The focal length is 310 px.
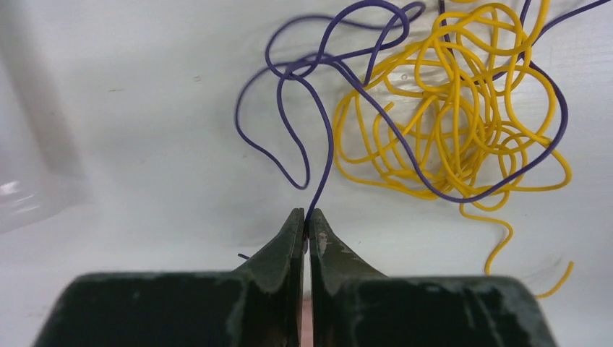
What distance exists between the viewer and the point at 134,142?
16.5cm

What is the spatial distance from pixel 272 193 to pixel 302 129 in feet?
0.133

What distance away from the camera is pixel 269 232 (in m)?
0.184

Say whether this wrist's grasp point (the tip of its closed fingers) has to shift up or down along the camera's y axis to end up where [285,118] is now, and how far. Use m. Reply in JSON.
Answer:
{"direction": "up", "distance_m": 0.046}

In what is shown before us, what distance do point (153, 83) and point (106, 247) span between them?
118 mm

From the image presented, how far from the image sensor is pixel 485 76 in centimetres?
12.9

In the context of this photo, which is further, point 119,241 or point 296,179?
point 119,241

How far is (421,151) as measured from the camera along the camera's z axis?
0.505 feet

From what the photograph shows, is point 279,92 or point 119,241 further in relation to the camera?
point 119,241

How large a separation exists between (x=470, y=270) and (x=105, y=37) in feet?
0.747

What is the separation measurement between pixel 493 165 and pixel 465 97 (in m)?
0.040

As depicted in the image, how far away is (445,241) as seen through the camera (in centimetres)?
17.7

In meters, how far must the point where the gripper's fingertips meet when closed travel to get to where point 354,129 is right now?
0.046

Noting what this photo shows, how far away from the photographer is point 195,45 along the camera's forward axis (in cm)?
14.1

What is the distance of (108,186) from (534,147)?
22.8cm

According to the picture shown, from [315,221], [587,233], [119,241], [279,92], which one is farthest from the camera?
[119,241]

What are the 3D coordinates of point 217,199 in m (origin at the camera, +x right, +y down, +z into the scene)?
(-0.053, 0.014, 0.177)

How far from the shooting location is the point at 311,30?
0.135 meters

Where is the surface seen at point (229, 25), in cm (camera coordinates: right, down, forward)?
(-3.6, -6.5, 13.7)

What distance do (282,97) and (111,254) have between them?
157 mm

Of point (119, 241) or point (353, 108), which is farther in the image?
point (119, 241)

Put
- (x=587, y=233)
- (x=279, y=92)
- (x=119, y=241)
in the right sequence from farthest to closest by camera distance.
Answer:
(x=119, y=241), (x=587, y=233), (x=279, y=92)

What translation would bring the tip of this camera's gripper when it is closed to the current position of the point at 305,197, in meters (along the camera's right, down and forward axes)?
(-0.001, -0.006, 0.022)

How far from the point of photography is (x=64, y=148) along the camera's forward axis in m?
0.170

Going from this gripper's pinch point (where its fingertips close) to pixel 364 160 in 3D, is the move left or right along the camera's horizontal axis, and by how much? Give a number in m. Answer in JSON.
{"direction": "right", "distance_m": 0.028}

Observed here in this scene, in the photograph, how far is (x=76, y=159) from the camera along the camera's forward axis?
0.173 metres

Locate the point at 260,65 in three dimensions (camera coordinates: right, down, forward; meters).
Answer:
(-0.023, -0.050, 0.143)
